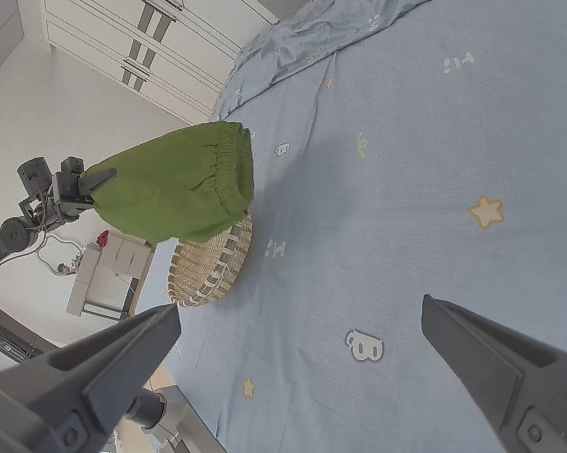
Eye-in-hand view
### Along the viewing direction, how far away is the surface at [81, 174]?
a. 20 cm b. 35 cm c. 62 cm d. 11 cm
b

### In terms of distance from the camera, does the surface at [518, 199] exceed the surface at [440, 17]?
a. No b. Yes
a

### need distance the surface at [518, 199] to the surface at [302, 87]
a. 277 cm b. 58 cm c. 127 cm
b

### Find the distance between the surface at [378, 394] and the camera.
a. 12 cm b. 26 cm
b

### Tell me the distance from the viewpoint to the surface at [302, 87].
a. 98 cm b. 63 cm
b

### Tell me the distance from the viewpoint to the surface at [173, 84].
a. 271 cm b. 177 cm
b

### If I'm looking through this camera, how far away is the surface at [446, 200]?
a. 27 cm b. 10 cm c. 17 cm d. 6 cm
a

